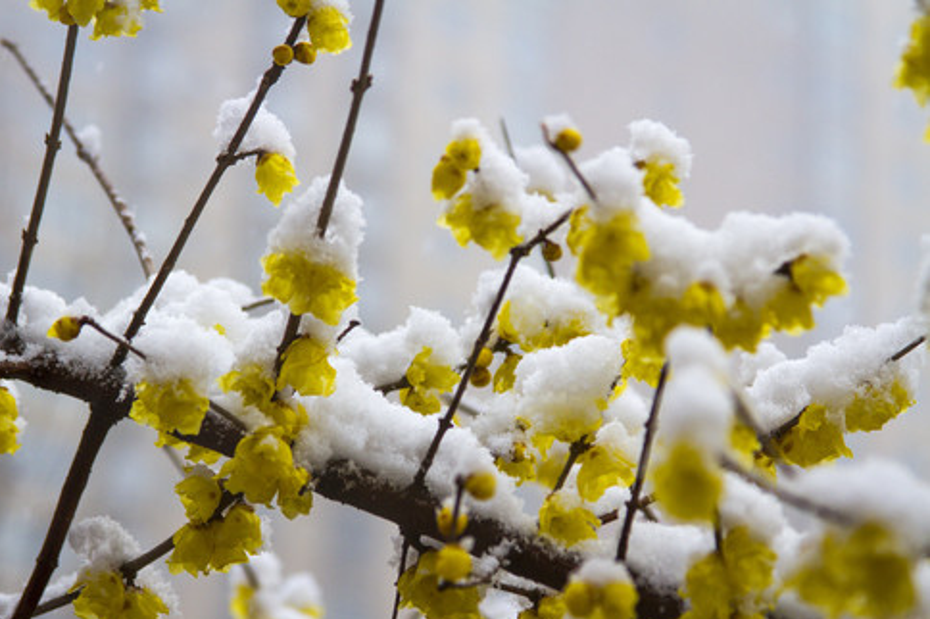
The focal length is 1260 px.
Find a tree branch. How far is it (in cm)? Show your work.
Pixel: (39, 187)
Opposite edges: (8, 345), (73, 25)
Size in the image = sqrt((73 - 8)**2 + (345 - 25)**2) = 327 px
Real size ~ 8.8 cm
Distance = focal length * real size / size in the image = 1260 * 8.8 / 327 = 33.9 cm
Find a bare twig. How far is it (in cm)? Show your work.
Pixel: (208, 195)
Opposite edges: (116, 364), (304, 18)
Size in the image = sqrt((304 - 116)**2 + (364 - 18)**2) = 394 px
Real size ~ 10.4 cm
Distance = focal length * real size / size in the image = 1260 * 10.4 / 394 = 33.3 cm
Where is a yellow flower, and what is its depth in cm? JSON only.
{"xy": [731, 596], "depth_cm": 30.1}
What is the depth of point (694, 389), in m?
0.240
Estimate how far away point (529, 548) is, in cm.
33.7
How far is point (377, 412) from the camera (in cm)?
35.9
